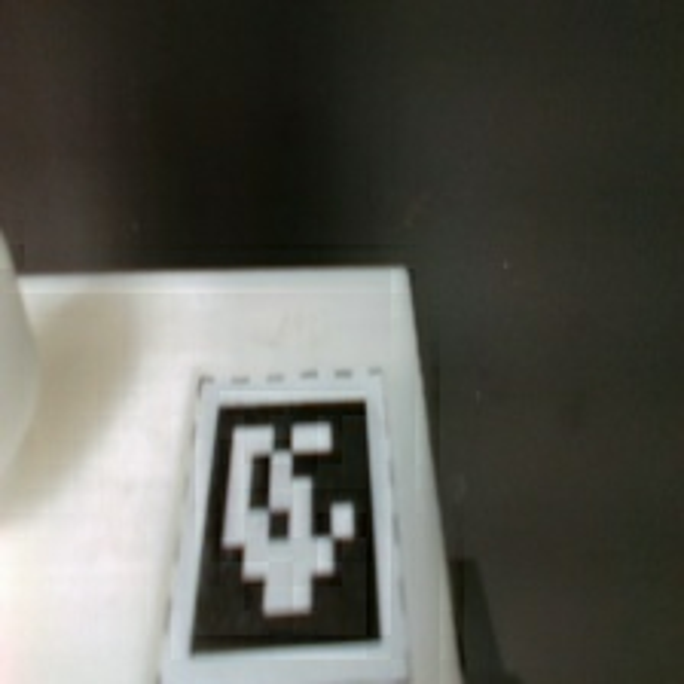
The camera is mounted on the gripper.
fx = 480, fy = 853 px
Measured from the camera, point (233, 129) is 121 mm away.
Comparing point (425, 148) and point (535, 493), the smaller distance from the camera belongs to point (425, 148).
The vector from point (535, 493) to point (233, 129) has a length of 119 mm.
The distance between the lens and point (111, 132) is 121 mm.
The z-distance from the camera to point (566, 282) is 135 mm.
